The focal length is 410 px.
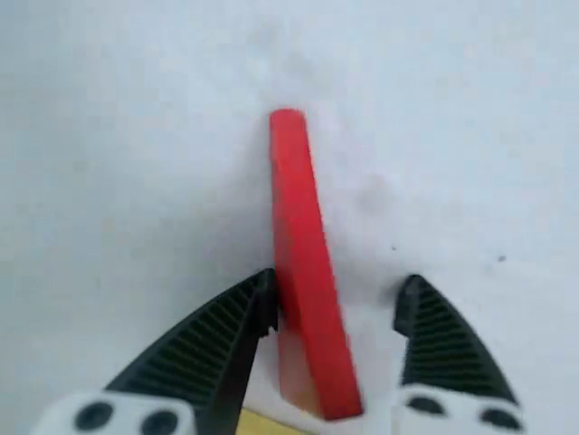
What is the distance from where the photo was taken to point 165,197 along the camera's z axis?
12.6cm

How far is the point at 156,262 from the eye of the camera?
13.8 cm

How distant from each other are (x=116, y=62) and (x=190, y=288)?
75 mm

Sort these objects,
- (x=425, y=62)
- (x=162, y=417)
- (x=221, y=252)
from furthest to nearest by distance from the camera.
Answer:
1. (x=221, y=252)
2. (x=425, y=62)
3. (x=162, y=417)

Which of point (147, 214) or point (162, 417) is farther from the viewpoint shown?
point (147, 214)

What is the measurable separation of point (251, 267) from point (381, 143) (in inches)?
2.29

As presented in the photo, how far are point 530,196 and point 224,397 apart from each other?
101 millimetres

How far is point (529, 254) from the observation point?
130 millimetres

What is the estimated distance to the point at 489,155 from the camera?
0.382 feet

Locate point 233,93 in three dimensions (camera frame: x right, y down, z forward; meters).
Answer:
(-0.014, -0.032, 0.112)

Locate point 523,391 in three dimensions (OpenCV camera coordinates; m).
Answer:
(0.093, 0.070, 0.159)

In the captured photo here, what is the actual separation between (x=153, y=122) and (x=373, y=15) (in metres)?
0.065

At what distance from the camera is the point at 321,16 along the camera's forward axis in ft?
0.337

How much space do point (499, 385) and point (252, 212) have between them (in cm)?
7.8

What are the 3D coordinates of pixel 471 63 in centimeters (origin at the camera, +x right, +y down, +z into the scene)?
(4.8, -3.8, 10.5)

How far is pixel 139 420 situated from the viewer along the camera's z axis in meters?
0.073

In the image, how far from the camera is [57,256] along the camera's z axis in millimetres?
138

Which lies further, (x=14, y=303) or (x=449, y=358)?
(x=14, y=303)

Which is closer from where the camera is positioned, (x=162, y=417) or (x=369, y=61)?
(x=162, y=417)

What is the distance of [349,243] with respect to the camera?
133mm

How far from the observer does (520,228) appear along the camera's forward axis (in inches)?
4.97

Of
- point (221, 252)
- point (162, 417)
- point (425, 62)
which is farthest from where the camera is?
point (221, 252)

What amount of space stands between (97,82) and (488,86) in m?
0.104
